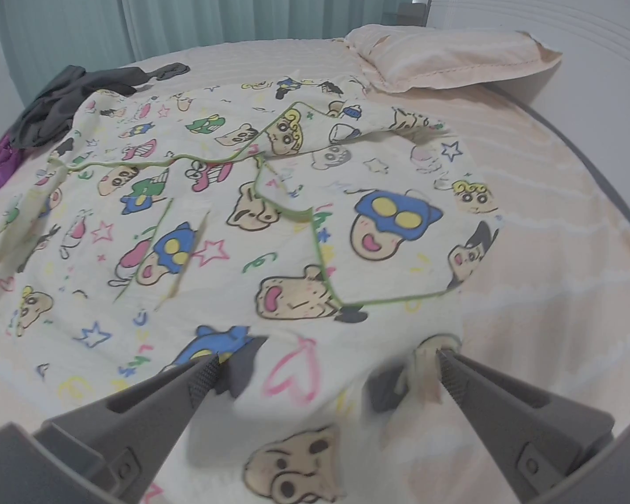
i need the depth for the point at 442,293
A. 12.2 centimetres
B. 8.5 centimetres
A.
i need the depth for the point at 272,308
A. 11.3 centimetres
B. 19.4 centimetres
A.
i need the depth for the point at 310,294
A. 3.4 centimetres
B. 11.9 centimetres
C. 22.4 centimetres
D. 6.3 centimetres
B.
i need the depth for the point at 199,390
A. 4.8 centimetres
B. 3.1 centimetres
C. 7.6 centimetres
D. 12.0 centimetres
C.
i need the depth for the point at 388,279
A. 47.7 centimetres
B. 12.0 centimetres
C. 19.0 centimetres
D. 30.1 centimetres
B.
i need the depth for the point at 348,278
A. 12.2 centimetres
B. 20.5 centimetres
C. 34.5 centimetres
A.
